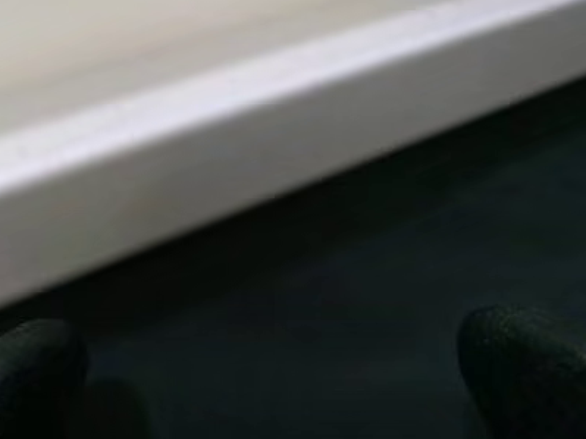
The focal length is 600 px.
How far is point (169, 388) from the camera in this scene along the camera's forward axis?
0.111m

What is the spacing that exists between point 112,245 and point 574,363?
8.0 cm

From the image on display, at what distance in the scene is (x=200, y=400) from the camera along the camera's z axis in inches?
4.38

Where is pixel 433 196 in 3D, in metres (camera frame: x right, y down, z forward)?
(0.034, -0.006, 0.153)

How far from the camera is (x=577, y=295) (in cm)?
14.5

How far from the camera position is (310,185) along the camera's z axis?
143 mm

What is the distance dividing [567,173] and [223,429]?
11.4 centimetres

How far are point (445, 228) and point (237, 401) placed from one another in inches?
2.66

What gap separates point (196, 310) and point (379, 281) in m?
0.042

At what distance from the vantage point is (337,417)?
114mm

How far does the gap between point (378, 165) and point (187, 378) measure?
7.3 centimetres

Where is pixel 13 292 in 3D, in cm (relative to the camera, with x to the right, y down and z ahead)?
(-5.2, 1.4, 10.6)

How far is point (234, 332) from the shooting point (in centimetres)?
12.0

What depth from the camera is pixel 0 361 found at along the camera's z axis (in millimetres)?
72

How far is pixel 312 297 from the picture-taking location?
0.129 metres

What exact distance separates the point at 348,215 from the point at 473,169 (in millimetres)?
39

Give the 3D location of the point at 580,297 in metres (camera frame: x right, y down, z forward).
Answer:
(0.066, 0.018, 0.145)

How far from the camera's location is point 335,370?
12.0 centimetres
